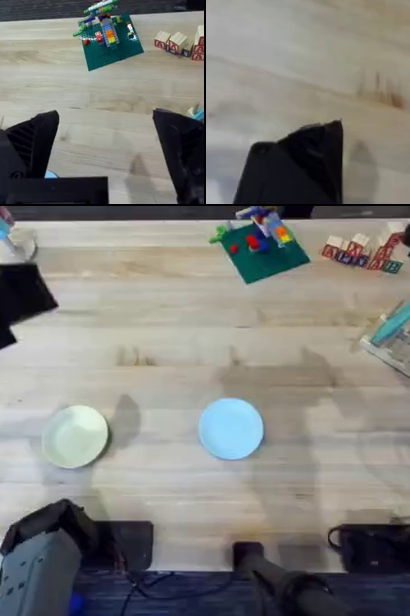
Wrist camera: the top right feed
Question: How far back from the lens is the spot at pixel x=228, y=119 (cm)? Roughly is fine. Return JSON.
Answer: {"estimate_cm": 42}

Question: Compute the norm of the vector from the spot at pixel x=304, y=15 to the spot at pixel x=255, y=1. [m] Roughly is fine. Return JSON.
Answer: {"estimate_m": 0.07}

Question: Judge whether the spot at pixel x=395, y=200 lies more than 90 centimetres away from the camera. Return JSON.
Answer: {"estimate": false}

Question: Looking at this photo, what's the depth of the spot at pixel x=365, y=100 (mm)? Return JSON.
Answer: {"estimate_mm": 463}

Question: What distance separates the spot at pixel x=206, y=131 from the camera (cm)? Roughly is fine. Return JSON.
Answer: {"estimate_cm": 41}

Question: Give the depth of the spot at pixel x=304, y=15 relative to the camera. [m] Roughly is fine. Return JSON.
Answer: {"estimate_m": 0.47}

